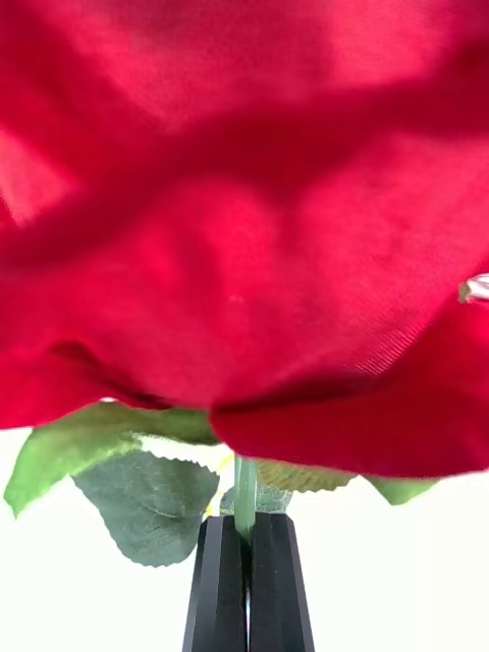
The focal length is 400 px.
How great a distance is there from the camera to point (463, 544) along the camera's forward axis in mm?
391

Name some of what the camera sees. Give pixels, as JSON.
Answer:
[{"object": "close-up rose", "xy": [246, 205]}]

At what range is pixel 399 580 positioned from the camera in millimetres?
383

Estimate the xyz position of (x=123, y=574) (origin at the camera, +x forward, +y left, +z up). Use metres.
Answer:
(0.307, 0.089, -0.191)

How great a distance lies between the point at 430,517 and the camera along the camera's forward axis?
0.38 metres

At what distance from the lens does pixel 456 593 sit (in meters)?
0.40

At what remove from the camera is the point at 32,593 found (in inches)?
11.48

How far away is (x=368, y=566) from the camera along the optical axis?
370 mm

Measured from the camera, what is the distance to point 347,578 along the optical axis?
366 millimetres

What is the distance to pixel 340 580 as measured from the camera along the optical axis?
36.4 centimetres

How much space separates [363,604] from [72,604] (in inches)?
10.29

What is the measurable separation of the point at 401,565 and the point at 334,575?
0.07m

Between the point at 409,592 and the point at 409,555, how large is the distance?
0.04 m

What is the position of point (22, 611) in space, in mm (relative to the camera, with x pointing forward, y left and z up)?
(293, 160, -211)
